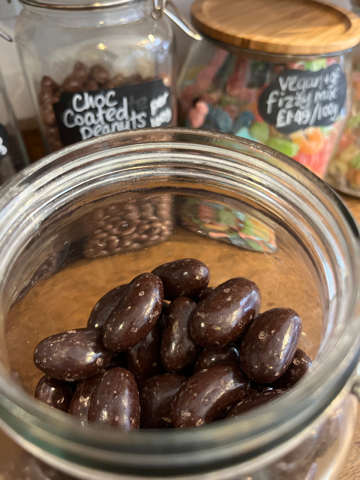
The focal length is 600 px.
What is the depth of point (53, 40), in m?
0.336
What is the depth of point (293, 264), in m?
0.294
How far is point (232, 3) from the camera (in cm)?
38.2
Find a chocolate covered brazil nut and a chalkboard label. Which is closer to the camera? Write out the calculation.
Chocolate covered brazil nut: pixel (72, 354), depth: about 25.5 cm
Chalkboard label: pixel (112, 110), depth: about 34.4 cm
Compare the depths: 25.5 < 34.4
Answer: chocolate covered brazil nut
